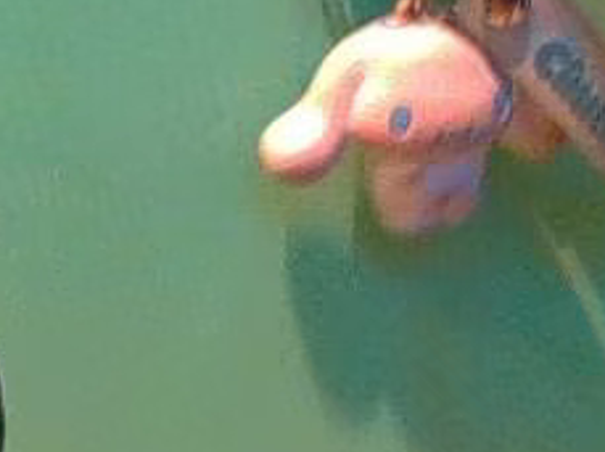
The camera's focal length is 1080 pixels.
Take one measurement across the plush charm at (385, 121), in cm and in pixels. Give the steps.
Physical span: about 3.8 cm
Opposite edges: (325, 56), (469, 211)
Apparent span = sqrt((469 - 325)^2 + (211 - 56)^2) = 212 px
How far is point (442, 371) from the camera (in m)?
0.238
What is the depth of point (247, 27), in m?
0.189
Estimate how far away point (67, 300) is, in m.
0.198
